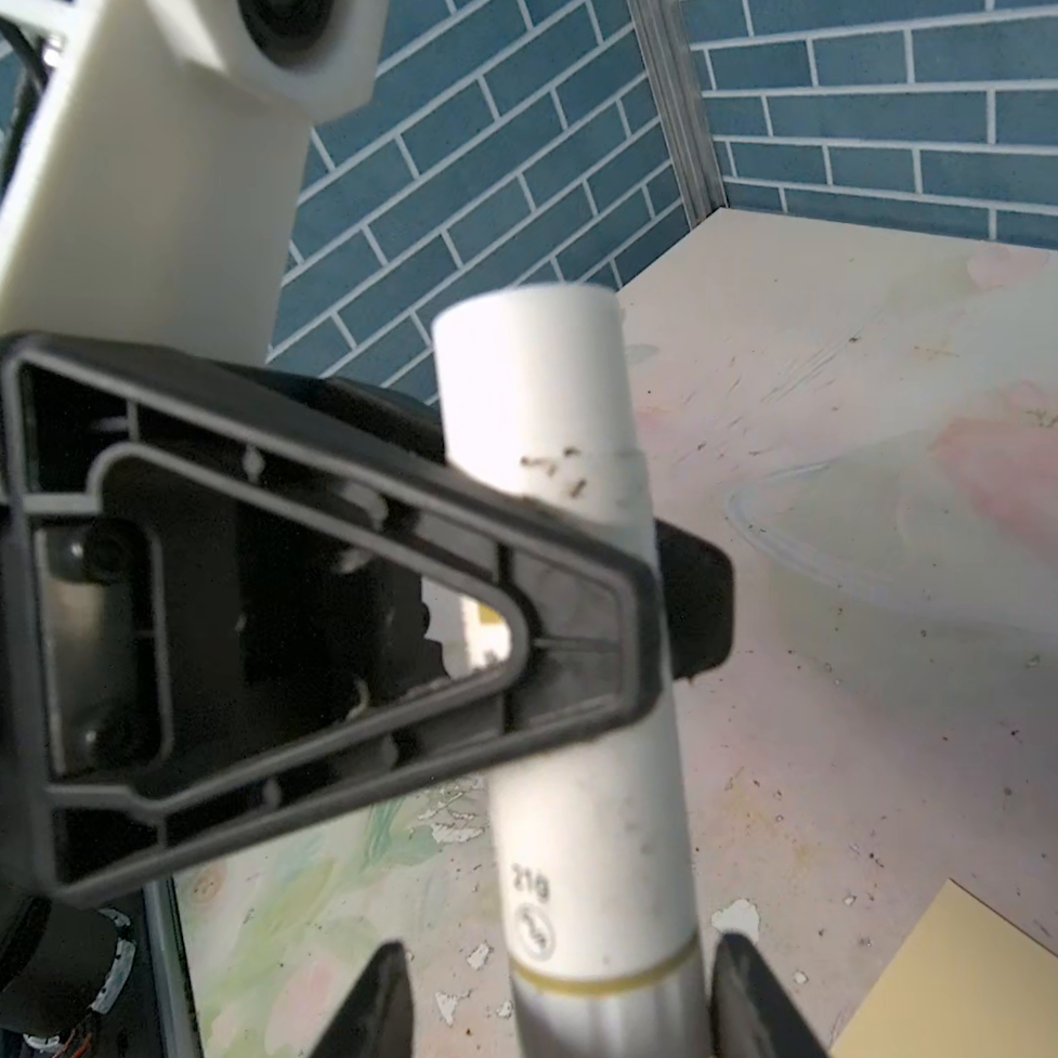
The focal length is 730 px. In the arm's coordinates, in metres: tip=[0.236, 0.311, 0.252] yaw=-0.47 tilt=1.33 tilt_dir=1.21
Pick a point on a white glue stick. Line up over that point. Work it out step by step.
White glue stick: pixel (590, 853)
Where the gripper would land: (542, 975)
Error right in the picture: about 0.014 m
Error up in the picture: about 0.004 m
Picture right, in the arm's axes = (cos(yaw), sin(yaw)) = (cos(-0.47), sin(-0.47)) = (0.892, -0.453)
Picture up, in the arm's axes = (-sin(yaw), cos(yaw)) = (0.453, 0.892)
Move = error right * picture right + error up * picture up = 0.014 * (0.892, -0.453) + 0.004 * (0.453, 0.892) = (0.014, -0.003) m
Target = tip + move = (0.236, 0.311) + (0.014, -0.003) = (0.250, 0.308) m
Distance to move = sqrt(0.014^2 + (-0.003)^2) = 0.014 m
Lined up to begin with (within 0.02 m)? 0.014 < 0.02, so yes
